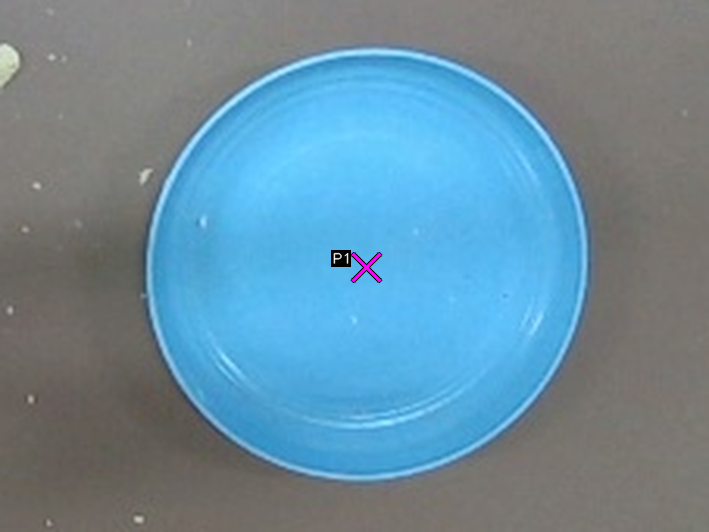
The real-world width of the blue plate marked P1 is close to 20.0 centimetres.
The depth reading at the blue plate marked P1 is 56.2 centimetres.
